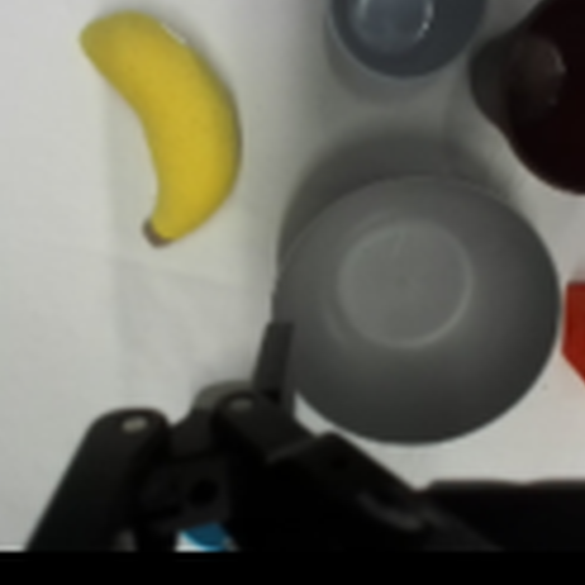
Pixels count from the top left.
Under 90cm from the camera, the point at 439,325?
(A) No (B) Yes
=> B
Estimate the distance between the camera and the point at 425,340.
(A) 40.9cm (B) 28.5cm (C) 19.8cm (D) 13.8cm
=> A
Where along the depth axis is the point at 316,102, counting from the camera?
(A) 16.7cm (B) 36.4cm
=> B
